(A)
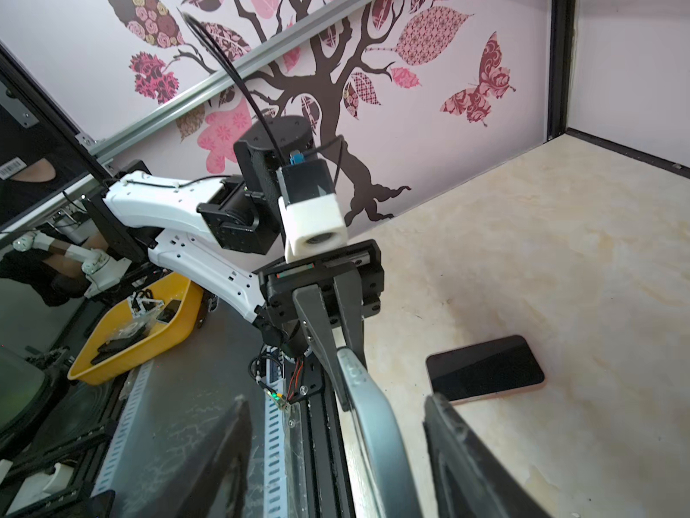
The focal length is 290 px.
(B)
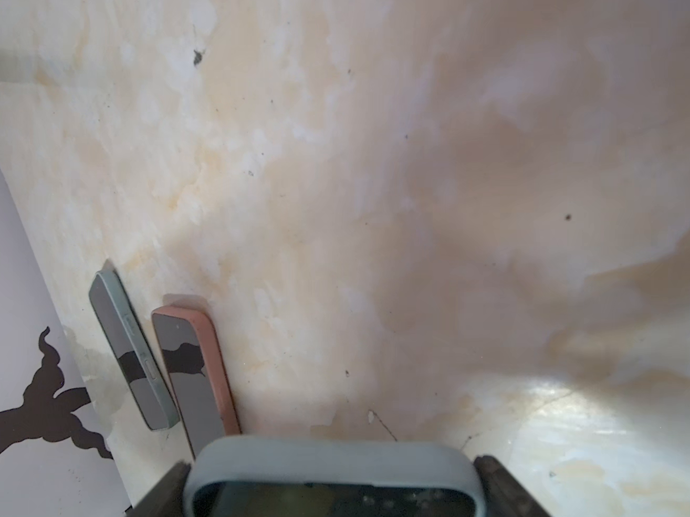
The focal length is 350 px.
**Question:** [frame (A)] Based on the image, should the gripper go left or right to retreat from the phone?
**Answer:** left

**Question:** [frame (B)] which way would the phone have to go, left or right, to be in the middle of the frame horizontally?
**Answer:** right

